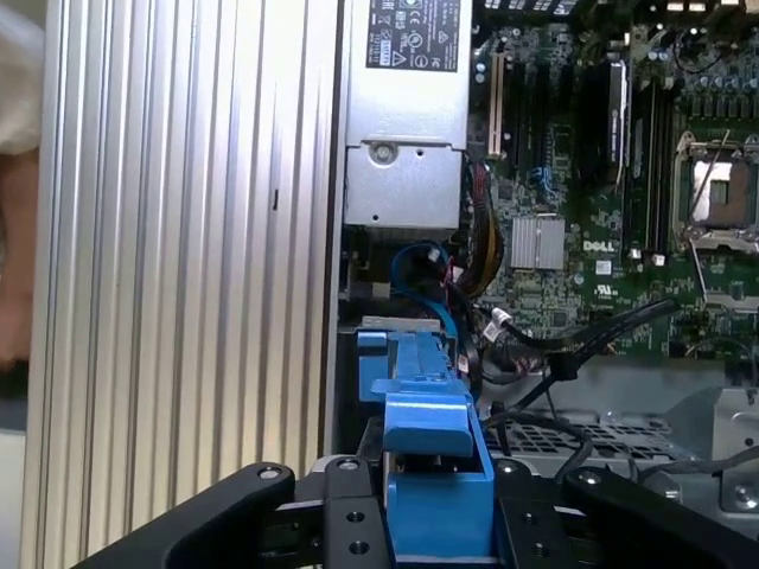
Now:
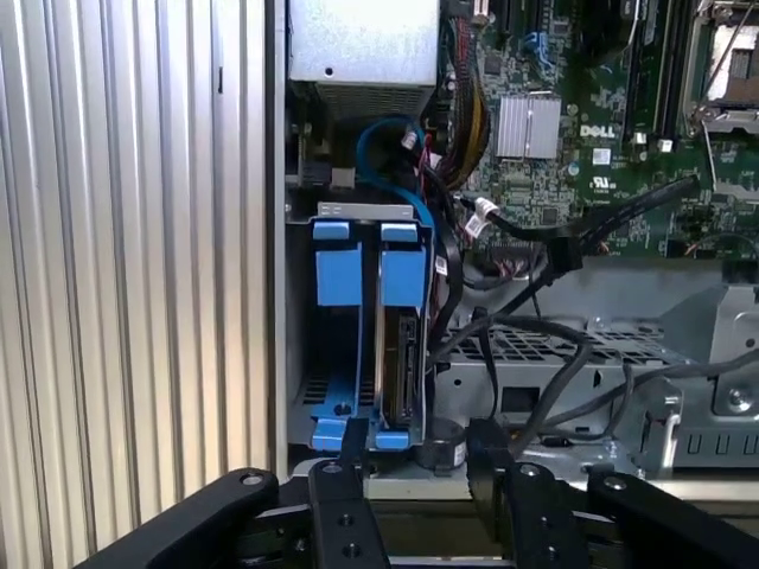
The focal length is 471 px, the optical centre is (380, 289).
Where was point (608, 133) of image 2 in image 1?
[608, 247]
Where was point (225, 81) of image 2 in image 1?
[280, 201]
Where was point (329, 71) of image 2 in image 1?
[375, 217]
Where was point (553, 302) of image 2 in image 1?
[567, 396]
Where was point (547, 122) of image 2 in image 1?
[553, 239]
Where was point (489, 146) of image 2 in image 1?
[504, 258]
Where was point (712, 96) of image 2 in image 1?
[697, 218]
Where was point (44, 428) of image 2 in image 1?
[94, 503]
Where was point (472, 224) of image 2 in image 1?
[489, 330]
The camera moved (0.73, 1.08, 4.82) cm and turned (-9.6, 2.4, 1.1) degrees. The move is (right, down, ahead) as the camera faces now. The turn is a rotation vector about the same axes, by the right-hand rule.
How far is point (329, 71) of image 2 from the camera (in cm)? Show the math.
Match in image 1: (375, 217)
Lens distortion: small
With the camera's turn undone = (375, 217) rotated by (9.6, -2.4, -1.1) degrees = (352, 133)
Shift in y = 133 - 71 = 62 px
Pixels from centre = 133 - 289 = -156 px
Depth = (focal length * move down - pixels from centre * move ahead) / shift = (471 * 1.08 - (-156) * 4.82) / 62 = (508.68 - (-751.92)) / 62 = 1260.6 / 62 = 20.3 cm
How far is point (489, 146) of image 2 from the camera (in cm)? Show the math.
Match in image 1: (504, 258)
Lens distortion: small
With the camera's turn undone = (504, 258) rotated by (9.6, -2.4, -1.1) degrees = (485, 176)
Shift in y = 176 - 146 = 30 px
Pixels from centre = 176 - 289 = -113 px
Depth = (focal length * move down - pixels from centre * move ahead) / shift = (471 * 1.08 - (-113) * 4.82) / 30 = (508.68 - (-544.66)) / 30 = 1053.34 / 30 = 35.1 cm
